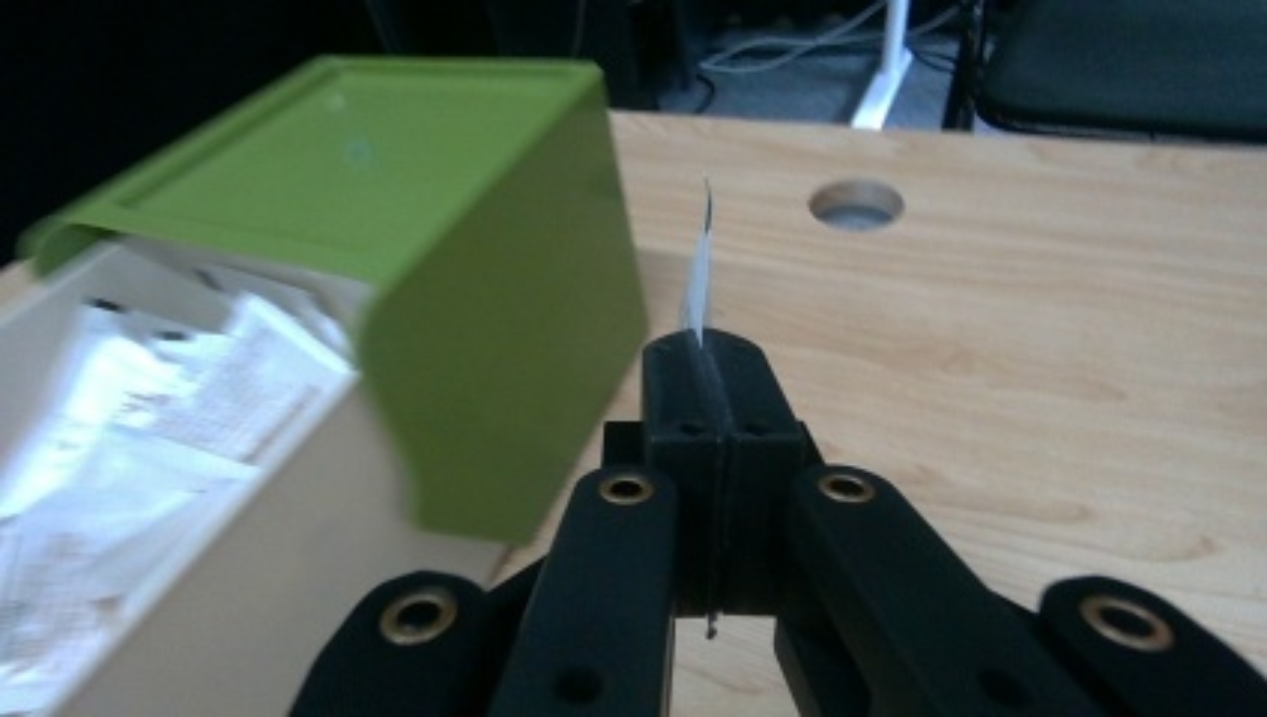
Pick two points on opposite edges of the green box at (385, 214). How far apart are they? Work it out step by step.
Actual size ~ 18.3 cm
Endpoints: (231, 111), (624, 374)
Size in the image = sqrt((624 - 231)**2 + (374 - 111)**2) = 473 px
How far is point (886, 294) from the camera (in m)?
0.305
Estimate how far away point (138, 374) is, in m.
0.211
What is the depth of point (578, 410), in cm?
25.7
